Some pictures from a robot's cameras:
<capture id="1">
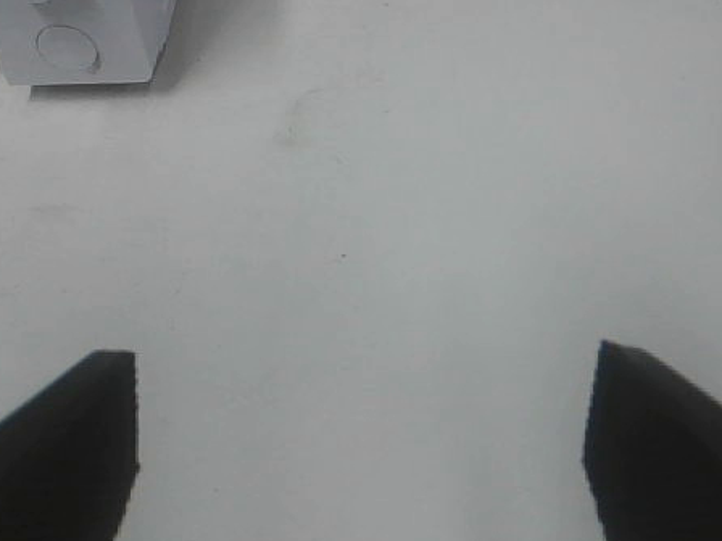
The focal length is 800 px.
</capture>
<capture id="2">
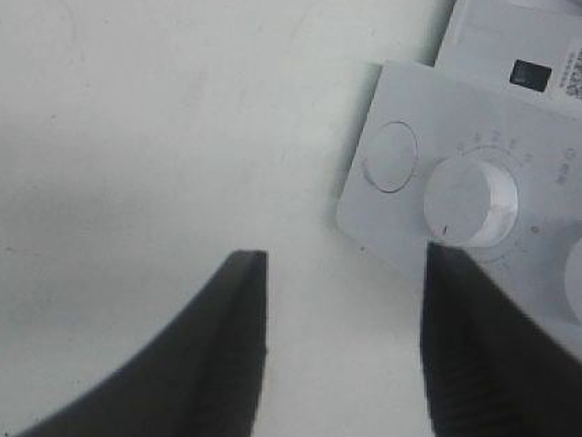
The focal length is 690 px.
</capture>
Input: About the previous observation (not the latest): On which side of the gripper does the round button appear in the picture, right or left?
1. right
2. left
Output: 2. left
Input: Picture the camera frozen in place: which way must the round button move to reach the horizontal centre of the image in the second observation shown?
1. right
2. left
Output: 2. left
